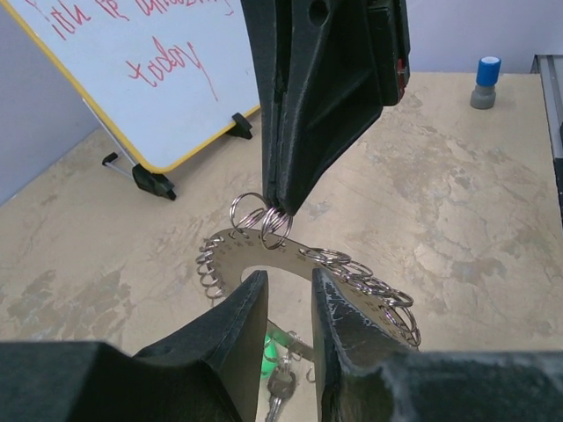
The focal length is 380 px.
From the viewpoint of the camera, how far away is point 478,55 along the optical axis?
1.973 feet

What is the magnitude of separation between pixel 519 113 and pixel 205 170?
0.43m

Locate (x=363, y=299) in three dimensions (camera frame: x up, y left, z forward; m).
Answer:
(-0.039, -0.037, 0.166)

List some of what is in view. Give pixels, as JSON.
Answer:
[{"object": "flat silver ring", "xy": [227, 251]}]

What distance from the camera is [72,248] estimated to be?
1.524 feet

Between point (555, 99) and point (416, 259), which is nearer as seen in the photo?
point (416, 259)

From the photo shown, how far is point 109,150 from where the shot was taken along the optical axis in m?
0.62

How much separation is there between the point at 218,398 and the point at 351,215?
1.171 feet

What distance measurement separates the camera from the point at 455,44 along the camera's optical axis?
1.972 ft

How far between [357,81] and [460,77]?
1.644 ft

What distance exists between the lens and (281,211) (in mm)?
167

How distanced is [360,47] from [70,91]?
2.144ft

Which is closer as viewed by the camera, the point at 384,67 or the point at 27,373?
the point at 27,373

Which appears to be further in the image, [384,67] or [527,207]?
[527,207]

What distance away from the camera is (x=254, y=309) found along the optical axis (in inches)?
4.23

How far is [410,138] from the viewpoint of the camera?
490mm

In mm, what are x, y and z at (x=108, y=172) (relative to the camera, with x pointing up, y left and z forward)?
(56, 251, 570)

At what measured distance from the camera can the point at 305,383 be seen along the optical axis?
0.953 ft
